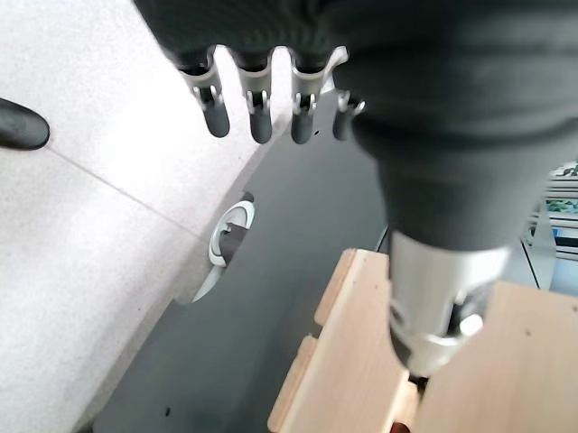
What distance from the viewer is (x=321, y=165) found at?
0.44 m

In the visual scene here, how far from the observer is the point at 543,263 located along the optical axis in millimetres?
597

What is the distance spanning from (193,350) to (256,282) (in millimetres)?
133

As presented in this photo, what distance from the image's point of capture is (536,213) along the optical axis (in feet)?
1.80

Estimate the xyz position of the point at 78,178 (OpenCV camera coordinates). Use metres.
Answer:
(-0.368, -0.094, 0.481)

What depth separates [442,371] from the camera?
0.14 meters

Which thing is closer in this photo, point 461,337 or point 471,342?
point 461,337

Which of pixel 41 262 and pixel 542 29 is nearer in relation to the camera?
pixel 542 29

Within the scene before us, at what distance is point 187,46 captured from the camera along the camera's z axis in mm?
80

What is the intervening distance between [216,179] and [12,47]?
0.37m

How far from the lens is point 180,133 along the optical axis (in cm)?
57.0

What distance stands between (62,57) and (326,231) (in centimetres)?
52.0

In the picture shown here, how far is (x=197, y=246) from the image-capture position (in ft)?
1.97

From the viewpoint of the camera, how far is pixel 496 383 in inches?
4.96

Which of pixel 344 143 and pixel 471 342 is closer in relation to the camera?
pixel 471 342

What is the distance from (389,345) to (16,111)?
0.59 metres

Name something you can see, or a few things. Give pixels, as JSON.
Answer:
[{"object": "round fitting", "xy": [230, 238]}]

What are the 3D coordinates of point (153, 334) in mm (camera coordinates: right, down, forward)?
(-247, 178, 496)
